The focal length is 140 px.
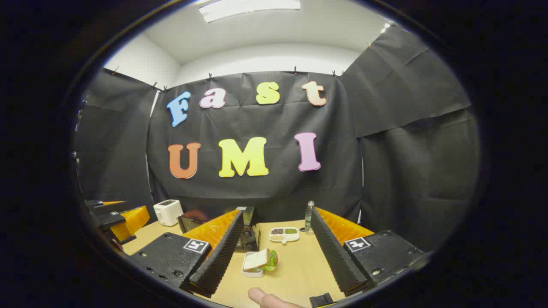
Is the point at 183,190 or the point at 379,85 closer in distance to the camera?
the point at 379,85

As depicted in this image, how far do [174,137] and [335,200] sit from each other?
1.34 metres

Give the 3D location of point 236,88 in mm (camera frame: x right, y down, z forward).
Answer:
(-316, -643, 986)

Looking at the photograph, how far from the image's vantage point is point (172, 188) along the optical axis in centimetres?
81.9

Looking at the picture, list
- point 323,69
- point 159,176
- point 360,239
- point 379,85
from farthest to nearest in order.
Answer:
point 323,69
point 159,176
point 379,85
point 360,239

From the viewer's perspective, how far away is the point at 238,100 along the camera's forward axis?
985 millimetres

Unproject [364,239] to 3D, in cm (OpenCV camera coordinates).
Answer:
(6.2, 6.4, 6.3)

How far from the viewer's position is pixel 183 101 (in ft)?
2.90

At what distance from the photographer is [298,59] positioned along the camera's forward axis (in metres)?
1.08

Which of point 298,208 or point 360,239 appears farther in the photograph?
point 298,208

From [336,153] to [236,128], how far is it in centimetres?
76.9

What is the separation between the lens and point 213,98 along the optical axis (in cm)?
96.9

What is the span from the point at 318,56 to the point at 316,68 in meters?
0.29

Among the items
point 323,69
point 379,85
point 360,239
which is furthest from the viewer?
point 323,69

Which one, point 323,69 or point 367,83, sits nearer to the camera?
point 367,83

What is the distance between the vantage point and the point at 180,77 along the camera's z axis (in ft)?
2.84

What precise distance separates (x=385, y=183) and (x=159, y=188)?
5.364 ft

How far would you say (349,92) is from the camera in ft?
3.08

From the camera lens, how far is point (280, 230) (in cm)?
66.6

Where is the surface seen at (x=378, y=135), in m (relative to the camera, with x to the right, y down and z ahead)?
(0.682, -0.159, 0.717)

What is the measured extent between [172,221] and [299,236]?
0.81m

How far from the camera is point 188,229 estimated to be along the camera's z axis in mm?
447

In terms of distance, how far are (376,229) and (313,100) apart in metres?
1.23
